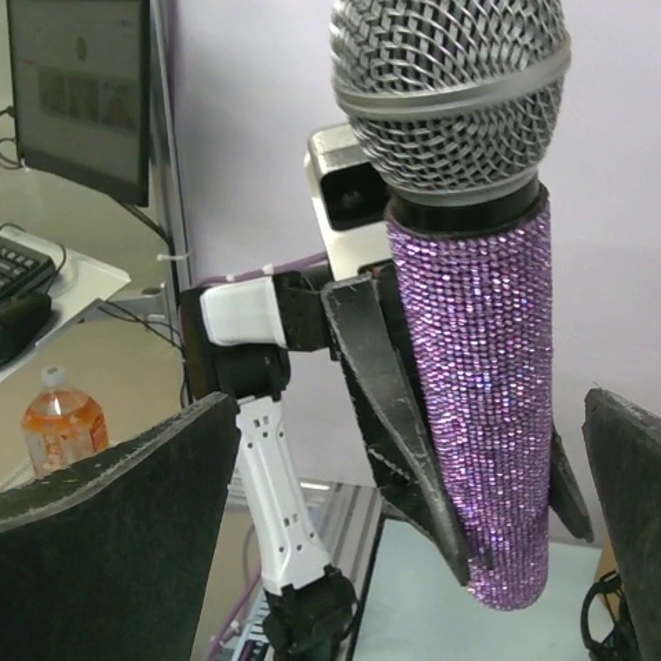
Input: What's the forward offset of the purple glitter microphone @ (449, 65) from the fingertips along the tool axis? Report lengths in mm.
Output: 28mm
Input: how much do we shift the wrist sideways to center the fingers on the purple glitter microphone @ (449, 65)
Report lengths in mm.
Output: right 7mm
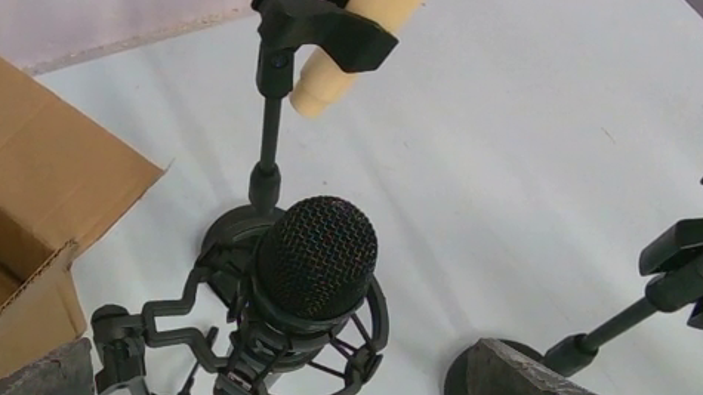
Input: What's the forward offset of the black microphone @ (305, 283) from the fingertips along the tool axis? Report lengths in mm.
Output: 76mm
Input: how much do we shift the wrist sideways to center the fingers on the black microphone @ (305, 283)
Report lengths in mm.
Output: right 9mm
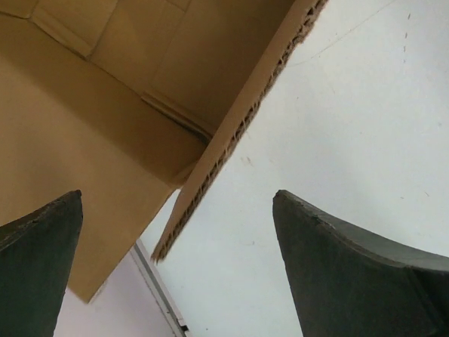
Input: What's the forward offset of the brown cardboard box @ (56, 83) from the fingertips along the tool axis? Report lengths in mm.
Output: 152mm
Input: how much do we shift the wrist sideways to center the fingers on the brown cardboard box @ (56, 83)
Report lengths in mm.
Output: left 107mm
